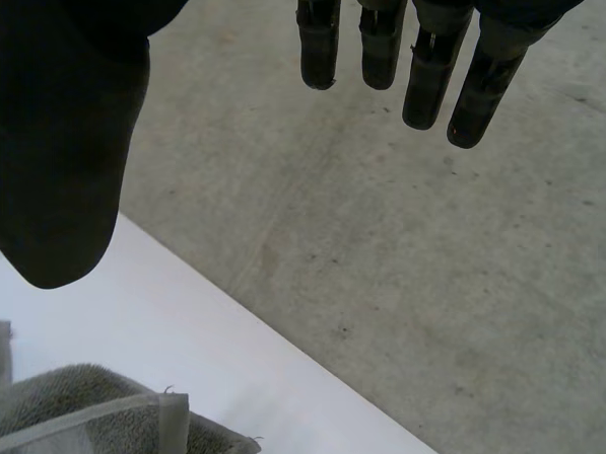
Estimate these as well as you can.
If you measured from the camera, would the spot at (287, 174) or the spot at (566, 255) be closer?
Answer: the spot at (566, 255)
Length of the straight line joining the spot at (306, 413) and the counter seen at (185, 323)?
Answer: 8.9 inches
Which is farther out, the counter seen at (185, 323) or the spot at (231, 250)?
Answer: the spot at (231, 250)
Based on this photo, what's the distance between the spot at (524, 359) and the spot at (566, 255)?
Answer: 6.5 inches
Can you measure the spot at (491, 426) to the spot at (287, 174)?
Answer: 20.4 inches
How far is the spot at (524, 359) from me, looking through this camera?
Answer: 23.3 inches
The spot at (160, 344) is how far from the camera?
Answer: 21.8 inches
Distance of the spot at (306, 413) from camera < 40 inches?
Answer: yes
